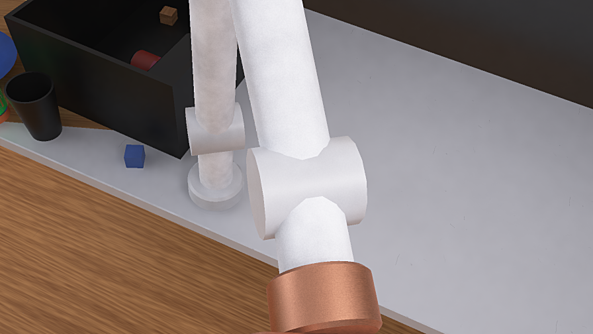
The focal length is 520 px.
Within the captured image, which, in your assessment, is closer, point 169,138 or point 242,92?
point 169,138

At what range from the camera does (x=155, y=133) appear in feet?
2.822

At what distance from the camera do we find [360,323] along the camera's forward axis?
1.034 feet

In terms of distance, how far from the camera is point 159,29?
107.9 centimetres

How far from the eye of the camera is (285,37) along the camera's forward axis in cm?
36.0

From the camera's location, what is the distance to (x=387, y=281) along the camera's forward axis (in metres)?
0.791

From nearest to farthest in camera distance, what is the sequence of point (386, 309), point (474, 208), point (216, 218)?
point (386, 309), point (216, 218), point (474, 208)

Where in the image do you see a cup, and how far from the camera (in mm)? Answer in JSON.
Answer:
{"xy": [37, 111], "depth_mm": 814}

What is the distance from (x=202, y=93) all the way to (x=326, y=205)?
0.337 meters

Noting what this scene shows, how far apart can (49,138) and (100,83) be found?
0.144 m

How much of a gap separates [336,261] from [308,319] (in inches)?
1.61

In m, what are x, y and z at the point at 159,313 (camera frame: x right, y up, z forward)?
(-0.384, -0.412, 1.470)

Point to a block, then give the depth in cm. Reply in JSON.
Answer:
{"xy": [134, 156], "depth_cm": 84.7}

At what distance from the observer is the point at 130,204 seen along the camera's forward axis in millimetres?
1675

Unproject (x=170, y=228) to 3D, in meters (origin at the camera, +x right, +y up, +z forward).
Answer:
(-0.395, -0.194, 1.637)

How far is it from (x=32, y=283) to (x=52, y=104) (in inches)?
33.95

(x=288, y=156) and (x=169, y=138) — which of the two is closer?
(x=288, y=156)

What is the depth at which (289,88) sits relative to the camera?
0.360 meters

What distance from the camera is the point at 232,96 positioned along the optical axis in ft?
2.183
